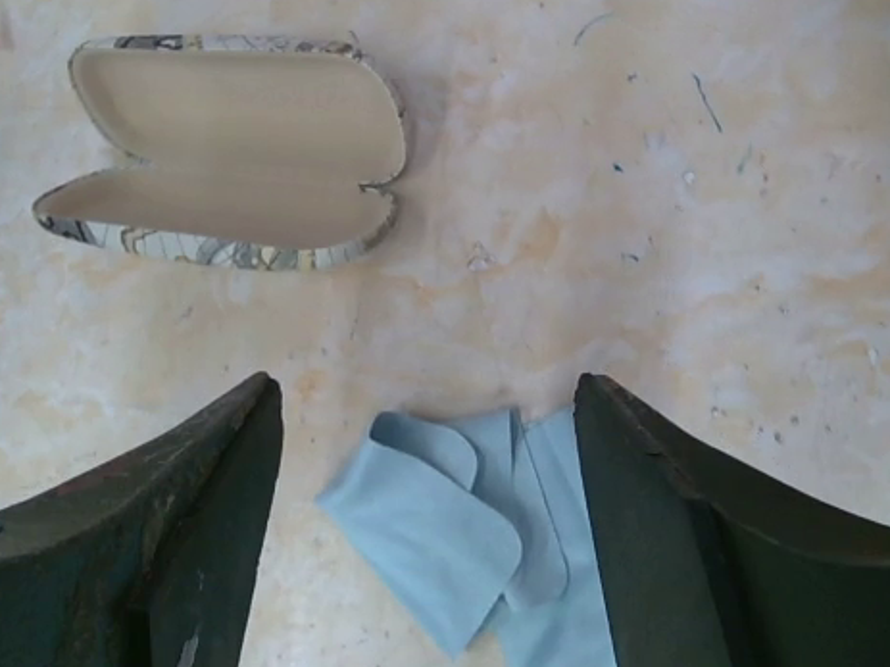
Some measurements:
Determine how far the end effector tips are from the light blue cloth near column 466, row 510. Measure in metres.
0.127 meters
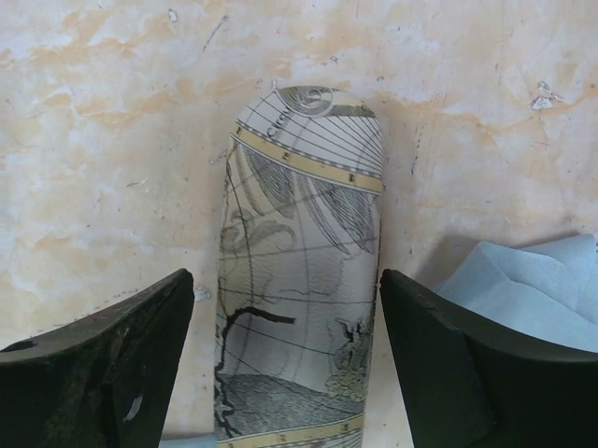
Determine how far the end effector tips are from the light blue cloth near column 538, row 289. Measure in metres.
0.096 meters
